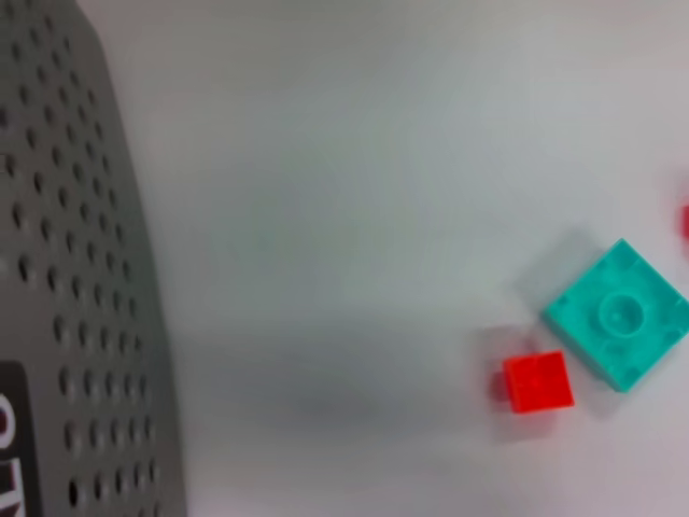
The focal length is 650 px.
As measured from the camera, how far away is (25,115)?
136mm

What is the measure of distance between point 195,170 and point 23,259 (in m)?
0.10

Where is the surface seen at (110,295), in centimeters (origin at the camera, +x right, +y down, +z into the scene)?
(-5.4, 0.8, 15.7)

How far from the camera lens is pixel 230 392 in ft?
0.65

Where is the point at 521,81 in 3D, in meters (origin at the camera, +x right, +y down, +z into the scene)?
(0.060, -0.059, 0.215)

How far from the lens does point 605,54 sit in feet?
0.70

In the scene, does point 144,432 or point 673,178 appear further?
point 673,178

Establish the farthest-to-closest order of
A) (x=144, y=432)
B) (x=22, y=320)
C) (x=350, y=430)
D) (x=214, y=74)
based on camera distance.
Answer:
(x=214, y=74), (x=350, y=430), (x=144, y=432), (x=22, y=320)

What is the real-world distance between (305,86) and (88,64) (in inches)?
2.63

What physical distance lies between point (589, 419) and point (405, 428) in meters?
0.05

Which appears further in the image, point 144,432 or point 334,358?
point 334,358

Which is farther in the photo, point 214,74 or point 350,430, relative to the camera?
point 214,74

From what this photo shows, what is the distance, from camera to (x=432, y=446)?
19.4 cm

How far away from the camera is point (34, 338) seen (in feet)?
0.39

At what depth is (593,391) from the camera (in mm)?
195

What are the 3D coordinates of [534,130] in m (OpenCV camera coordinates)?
(0.063, -0.042, 0.211)

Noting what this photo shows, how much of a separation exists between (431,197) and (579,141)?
0.05 m

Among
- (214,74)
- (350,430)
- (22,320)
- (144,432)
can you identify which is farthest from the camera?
(214,74)

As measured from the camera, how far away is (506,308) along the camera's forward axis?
7.90 inches

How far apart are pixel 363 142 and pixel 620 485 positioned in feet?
0.42

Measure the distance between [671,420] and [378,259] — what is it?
9.7 cm

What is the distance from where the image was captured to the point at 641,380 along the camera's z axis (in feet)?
0.64

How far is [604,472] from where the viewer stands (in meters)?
0.19
